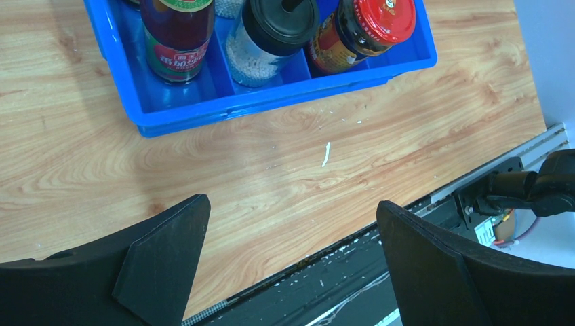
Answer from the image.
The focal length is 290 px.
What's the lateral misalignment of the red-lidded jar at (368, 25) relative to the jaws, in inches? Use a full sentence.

The left-right offset of the red-lidded jar at (368, 25) with respect to the end effector is 2.4 in to the right.

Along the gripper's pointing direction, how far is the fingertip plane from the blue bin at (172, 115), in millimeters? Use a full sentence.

The along-axis distance from the fingertips to the blue bin at (172, 115) works out to 89 mm.

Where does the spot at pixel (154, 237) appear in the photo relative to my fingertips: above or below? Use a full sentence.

In the photo, the spot at pixel (154, 237) is below the fingertips.

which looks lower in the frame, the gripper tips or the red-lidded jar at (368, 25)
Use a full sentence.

In the frame, the gripper tips appear lower than the red-lidded jar at (368, 25).

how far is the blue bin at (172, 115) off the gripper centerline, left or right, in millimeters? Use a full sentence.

In the left-right direction, the blue bin at (172, 115) is displaced from the claw by 93 mm to the left.

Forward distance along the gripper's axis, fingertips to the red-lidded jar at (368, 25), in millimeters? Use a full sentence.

Depth-wise, along the approach, the red-lidded jar at (368, 25) lies in front of the fingers by 162 mm.

